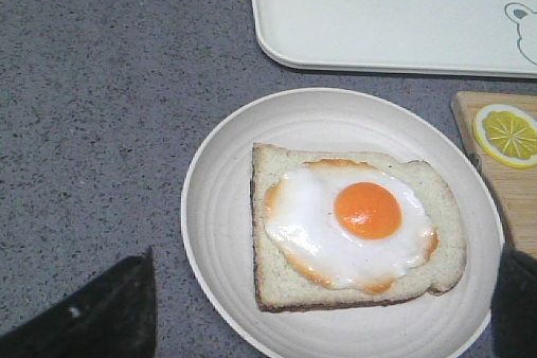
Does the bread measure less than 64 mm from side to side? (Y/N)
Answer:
N
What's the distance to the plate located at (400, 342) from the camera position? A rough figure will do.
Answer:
Approximately 295 mm
